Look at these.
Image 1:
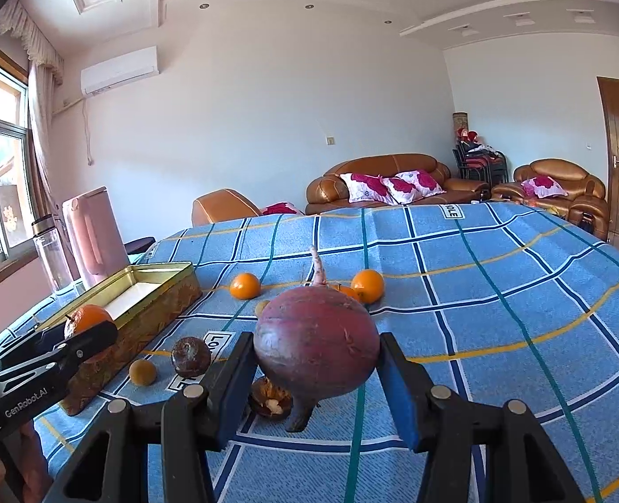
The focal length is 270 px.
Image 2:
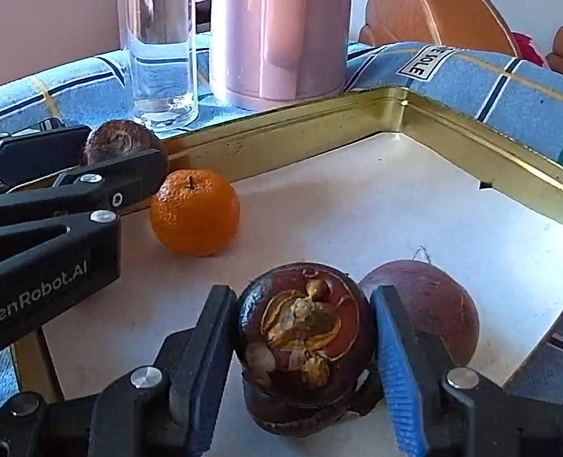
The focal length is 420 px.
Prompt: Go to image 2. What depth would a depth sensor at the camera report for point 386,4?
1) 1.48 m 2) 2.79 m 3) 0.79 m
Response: 1

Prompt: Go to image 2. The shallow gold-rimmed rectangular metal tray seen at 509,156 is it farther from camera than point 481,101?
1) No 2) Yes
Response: 1

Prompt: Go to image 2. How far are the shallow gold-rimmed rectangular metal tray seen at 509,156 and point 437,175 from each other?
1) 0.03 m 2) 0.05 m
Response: 2

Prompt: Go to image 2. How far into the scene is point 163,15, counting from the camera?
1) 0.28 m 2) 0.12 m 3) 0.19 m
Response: 1

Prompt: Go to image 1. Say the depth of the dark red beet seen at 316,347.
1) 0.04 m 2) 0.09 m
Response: 2

